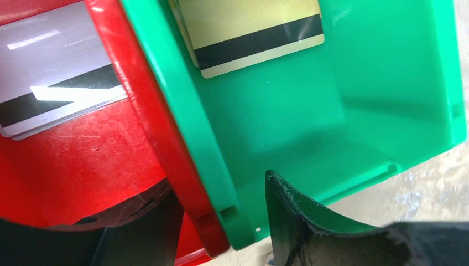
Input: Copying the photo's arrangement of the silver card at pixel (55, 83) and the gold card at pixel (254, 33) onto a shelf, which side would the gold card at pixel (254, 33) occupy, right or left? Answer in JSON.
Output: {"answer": "right"}
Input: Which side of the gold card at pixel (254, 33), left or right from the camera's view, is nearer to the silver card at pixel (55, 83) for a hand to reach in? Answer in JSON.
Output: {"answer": "left"}
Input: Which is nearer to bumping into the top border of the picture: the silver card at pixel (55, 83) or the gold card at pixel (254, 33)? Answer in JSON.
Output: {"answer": "the gold card"}
